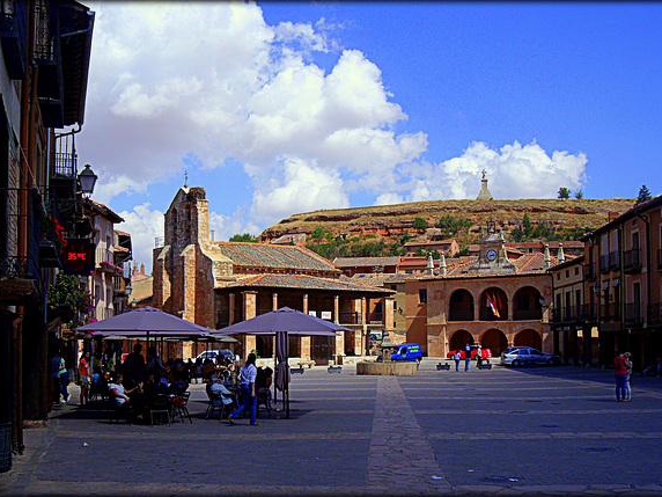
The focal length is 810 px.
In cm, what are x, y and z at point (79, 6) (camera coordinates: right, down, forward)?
(-563, -541, 1807)

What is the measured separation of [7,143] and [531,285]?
200 feet

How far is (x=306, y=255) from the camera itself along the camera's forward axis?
72.3 m

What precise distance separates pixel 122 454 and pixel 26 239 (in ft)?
15.1

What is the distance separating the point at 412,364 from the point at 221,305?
23.7m

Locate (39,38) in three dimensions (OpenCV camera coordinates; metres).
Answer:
(-5.90, -4.25, 16.40)

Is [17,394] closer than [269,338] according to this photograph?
Yes

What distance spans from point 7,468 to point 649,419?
13465 millimetres

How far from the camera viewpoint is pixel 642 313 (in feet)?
130

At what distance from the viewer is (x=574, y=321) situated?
2044 inches

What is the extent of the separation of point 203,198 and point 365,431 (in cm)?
5183

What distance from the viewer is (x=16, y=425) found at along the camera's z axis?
41.3 ft

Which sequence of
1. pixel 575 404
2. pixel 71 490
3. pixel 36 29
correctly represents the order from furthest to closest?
pixel 575 404
pixel 36 29
pixel 71 490

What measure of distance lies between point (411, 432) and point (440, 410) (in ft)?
16.6

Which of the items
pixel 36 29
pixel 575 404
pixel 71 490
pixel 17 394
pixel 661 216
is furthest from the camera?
pixel 661 216

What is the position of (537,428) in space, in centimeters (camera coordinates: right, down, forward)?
(412, 358, 1605)

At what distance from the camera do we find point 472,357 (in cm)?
6848

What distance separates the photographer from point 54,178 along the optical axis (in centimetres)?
2085

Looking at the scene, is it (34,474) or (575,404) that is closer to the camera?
(34,474)

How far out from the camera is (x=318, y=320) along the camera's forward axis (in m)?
19.3

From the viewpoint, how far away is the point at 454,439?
14.1 metres

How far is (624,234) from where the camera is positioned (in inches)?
1674

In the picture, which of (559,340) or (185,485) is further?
(559,340)
